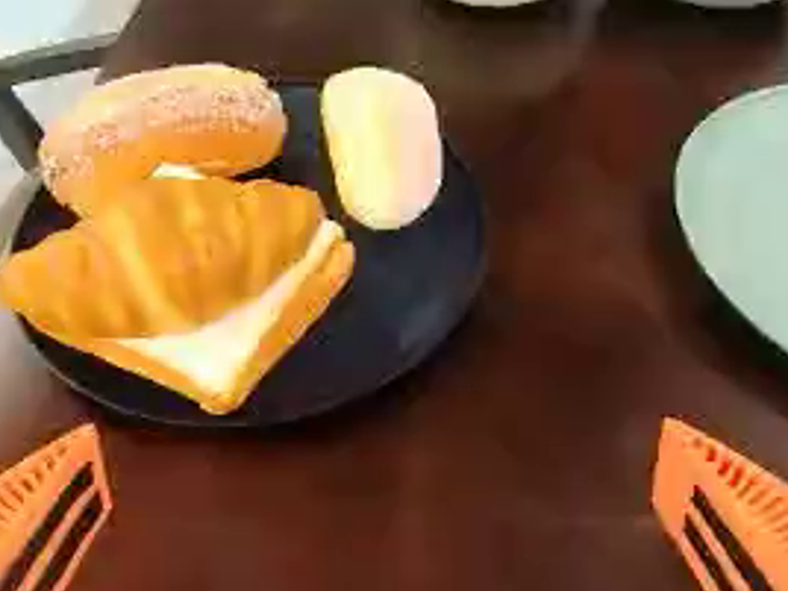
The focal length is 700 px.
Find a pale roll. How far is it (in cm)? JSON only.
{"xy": [386, 148], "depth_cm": 36.4}
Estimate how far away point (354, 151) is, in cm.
36.5
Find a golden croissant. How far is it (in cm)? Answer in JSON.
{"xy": [136, 271], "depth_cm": 28.4}
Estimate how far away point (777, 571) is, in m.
0.127
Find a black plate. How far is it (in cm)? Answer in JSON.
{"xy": [430, 286], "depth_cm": 36.3}
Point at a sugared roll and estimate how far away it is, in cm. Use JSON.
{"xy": [163, 124], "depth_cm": 37.2}
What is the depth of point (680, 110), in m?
0.467
